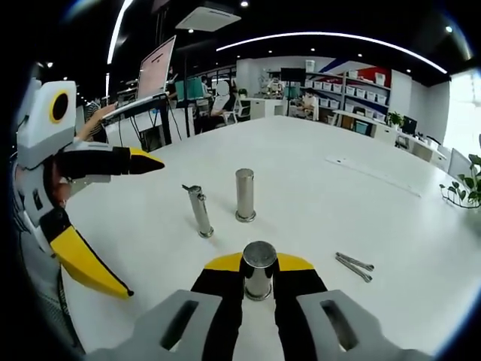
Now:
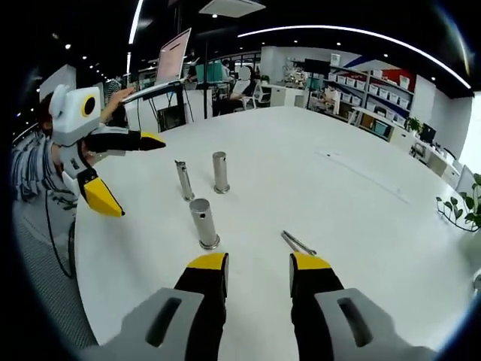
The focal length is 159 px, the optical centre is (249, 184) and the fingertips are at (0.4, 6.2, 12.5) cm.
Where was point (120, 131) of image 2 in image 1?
[102, 147]
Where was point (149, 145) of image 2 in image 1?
[141, 167]
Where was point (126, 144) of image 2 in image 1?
[111, 165]
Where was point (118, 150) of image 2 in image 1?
[100, 175]
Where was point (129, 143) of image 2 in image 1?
[115, 164]
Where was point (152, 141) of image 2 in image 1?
[145, 160]
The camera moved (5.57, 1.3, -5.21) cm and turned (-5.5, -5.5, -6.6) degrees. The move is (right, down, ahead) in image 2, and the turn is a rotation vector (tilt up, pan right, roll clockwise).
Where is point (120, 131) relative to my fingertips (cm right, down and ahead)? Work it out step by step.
Same point in image 1: (102, 147)
Lens distortion: too large to triangulate
Depth ≈ 16.9 cm
Right of the camera ≈ -19.3 cm
Down from the camera ≈ -7.9 cm
Offset = (right, down, depth) - fingertips = (-19.3, -7.9, 16.9) - (0.4, 6.2, 12.5) = (-19.7, -14.1, 4.4) cm
If I closed now, would that point be between the fingertips? no
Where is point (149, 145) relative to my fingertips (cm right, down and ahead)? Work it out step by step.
Same point in image 1: (141, 167)
Lens distortion: too large to triangulate
Depth ≈ 20.9 cm
Right of the camera ≈ -15.8 cm
Down from the camera ≈ -6.1 cm
Offset = (right, down, depth) - fingertips = (-15.8, -6.1, 20.9) - (0.4, 6.2, 12.5) = (-16.2, -12.3, 8.4) cm
If I closed now, would that point be between the fingertips? no
